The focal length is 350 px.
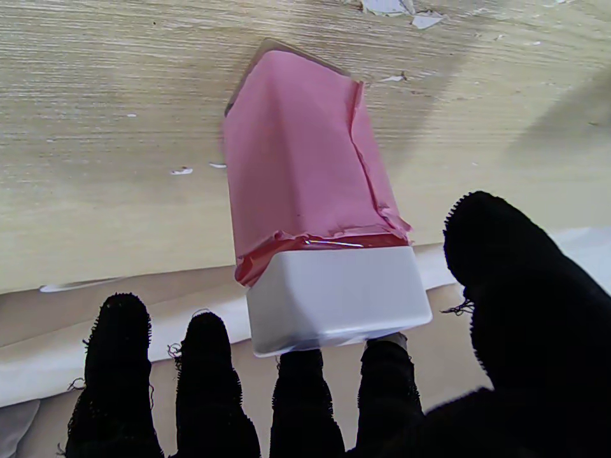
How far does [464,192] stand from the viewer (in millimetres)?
372

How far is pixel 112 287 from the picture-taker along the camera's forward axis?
42.2 centimetres

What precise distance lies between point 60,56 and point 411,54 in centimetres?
16.8

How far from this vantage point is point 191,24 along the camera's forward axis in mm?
147

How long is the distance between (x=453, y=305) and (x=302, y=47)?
437mm

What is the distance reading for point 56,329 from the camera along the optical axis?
15.88 inches

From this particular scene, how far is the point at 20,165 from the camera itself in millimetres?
204

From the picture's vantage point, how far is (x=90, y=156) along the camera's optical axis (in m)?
0.211

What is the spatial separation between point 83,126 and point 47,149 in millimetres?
32

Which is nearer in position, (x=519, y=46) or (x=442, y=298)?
(x=519, y=46)

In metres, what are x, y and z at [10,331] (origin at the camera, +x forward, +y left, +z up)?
(0.398, 0.349, -0.121)

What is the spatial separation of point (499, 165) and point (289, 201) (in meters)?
0.278

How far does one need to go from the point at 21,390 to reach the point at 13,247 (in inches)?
7.30

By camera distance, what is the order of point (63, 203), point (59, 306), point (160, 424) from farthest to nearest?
point (59, 306), point (160, 424), point (63, 203)

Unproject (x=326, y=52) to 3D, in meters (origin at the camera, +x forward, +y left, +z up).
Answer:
(0.173, -0.010, 0.088)

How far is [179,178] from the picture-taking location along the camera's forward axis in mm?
251

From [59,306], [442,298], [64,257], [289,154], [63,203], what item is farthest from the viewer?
[442,298]

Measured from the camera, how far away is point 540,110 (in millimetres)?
255

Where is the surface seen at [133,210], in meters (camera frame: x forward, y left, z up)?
(0.279, 0.140, 0.015)

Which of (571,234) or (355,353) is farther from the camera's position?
(571,234)

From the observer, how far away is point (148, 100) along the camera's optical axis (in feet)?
0.589

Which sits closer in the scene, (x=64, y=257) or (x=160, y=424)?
(x=64, y=257)

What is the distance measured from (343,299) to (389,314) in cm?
1.7
